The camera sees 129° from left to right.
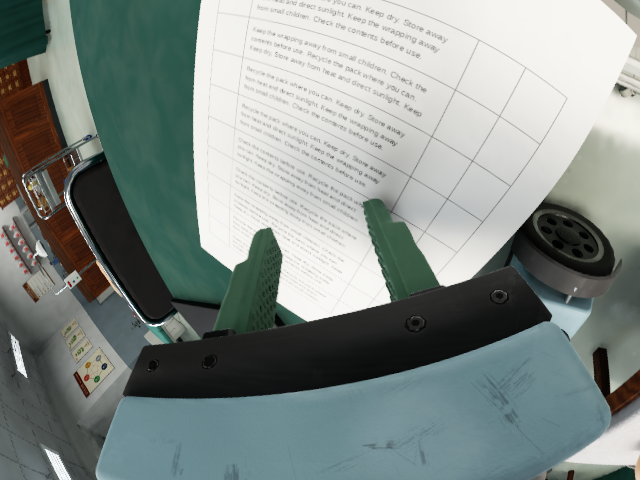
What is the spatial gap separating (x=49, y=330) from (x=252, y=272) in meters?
8.270

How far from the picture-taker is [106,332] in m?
4.715

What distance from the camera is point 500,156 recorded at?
3.91 inches

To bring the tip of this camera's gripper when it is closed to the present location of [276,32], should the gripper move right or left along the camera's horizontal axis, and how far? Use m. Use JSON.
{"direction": "left", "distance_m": 0.022}

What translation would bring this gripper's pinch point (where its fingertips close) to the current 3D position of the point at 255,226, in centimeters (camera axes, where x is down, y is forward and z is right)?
(-0.5, 6.0, -5.0)

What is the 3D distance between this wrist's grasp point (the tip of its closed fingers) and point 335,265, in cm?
4.8

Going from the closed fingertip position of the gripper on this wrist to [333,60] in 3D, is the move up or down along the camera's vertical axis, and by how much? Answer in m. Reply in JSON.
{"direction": "up", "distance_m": 0.076}

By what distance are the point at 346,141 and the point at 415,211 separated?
1.95 inches

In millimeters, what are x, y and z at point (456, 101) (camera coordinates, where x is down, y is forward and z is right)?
(-56, 96, 55)

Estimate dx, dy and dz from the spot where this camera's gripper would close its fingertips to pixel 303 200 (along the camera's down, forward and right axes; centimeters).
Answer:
(-1.9, 2.0, -1.1)

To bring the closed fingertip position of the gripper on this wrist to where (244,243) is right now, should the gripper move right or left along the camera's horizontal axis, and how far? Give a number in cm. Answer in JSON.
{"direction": "left", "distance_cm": 6.4}

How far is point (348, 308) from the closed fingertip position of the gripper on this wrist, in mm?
89

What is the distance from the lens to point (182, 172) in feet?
0.736

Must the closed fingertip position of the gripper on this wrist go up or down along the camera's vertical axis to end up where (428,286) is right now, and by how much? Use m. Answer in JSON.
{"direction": "down", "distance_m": 0.020}

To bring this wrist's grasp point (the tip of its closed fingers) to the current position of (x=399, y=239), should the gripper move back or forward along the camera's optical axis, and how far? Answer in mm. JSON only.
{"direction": "back", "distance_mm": 47}

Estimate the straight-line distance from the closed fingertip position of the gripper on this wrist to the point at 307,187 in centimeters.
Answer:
2.9

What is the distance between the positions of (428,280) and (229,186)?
0.537 ft

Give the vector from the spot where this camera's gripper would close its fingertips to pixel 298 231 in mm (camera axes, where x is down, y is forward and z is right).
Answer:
(0, 39, -15)

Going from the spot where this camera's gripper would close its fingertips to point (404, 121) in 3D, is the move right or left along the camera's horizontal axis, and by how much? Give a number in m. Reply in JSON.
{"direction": "right", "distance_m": 0.037}

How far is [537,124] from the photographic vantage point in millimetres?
83
